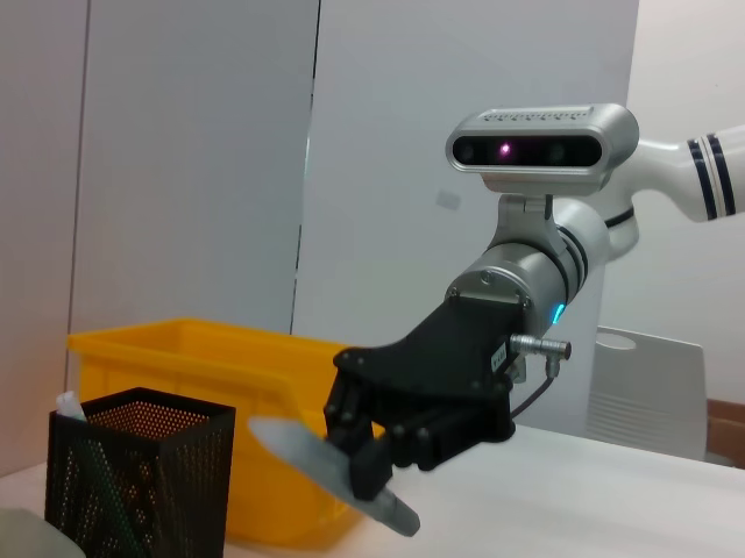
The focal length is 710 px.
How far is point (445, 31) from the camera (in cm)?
91.3
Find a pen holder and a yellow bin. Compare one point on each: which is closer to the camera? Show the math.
Pen holder: pixel (137, 476), depth: about 36.0 cm
Yellow bin: pixel (260, 372), depth: about 46.9 cm
Depths: 36.0 < 46.9
Closer to the camera: pen holder
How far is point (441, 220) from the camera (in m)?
0.93
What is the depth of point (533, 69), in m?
0.89
